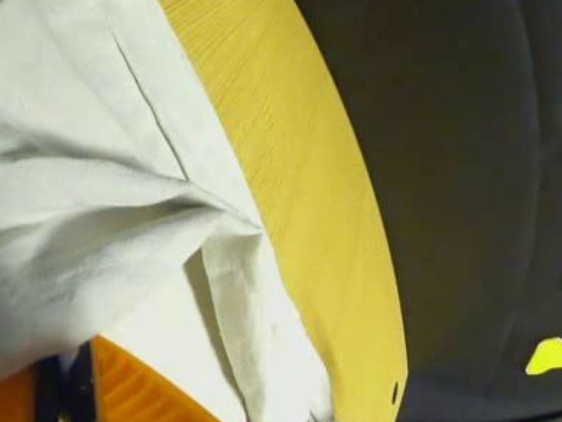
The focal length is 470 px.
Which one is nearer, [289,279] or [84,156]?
[84,156]

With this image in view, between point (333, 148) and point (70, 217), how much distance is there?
40.4 cm

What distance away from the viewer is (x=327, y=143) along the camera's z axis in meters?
0.485

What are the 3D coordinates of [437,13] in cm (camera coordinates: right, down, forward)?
(20.8, -23.5, 48.5)

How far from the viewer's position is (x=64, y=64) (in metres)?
0.143

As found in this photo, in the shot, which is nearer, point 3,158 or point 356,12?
point 3,158

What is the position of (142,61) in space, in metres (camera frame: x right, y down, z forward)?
(-0.061, -0.078, 0.195)

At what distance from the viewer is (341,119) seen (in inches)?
23.03

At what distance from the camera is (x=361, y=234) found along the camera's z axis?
0.572 m

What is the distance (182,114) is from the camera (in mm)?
215

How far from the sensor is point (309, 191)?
1.312 feet

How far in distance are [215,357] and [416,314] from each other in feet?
2.430

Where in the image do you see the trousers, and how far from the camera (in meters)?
[36,175], 0.119 meters

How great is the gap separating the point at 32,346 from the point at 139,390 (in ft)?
0.105

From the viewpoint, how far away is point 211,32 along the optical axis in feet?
0.931

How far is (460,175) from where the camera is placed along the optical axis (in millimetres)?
636

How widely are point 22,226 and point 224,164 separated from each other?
14.1 centimetres

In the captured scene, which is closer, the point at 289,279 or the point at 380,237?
the point at 289,279
